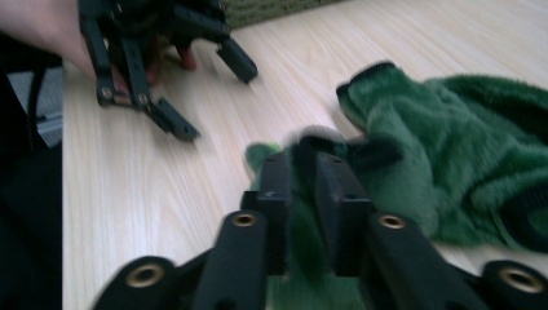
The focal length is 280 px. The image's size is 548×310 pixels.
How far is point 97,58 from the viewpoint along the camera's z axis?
184mm

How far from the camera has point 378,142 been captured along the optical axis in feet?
0.53

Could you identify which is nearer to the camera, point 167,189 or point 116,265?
point 116,265

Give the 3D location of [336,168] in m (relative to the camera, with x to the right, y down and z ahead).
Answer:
(0.020, 0.004, 0.090)

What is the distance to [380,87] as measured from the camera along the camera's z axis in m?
0.21

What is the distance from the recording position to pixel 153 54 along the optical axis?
256 millimetres

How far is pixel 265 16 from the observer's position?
32.6cm

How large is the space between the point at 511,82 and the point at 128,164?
0.30m

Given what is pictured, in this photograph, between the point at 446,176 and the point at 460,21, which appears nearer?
the point at 446,176

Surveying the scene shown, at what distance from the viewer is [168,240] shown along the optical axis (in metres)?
0.19

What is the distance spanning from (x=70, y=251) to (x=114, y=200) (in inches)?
1.62

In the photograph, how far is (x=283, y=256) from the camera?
0.241 ft

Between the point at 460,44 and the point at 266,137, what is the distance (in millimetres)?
232

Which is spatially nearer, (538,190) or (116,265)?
(538,190)

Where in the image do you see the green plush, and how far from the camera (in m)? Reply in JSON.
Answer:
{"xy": [453, 168], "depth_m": 0.163}

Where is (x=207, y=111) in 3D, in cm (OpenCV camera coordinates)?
(-6.0, -3.9, 25.6)

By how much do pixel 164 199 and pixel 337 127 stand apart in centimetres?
14.8

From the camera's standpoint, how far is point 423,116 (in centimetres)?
18.0
